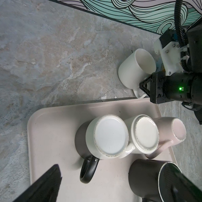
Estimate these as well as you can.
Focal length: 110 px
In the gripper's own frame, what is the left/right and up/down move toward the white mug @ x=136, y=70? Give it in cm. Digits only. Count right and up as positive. +7.2, +2.5
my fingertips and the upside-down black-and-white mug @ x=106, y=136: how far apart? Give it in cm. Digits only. 9.4
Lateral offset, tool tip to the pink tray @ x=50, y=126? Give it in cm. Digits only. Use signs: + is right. -13.0
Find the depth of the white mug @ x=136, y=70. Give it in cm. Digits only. 31.7
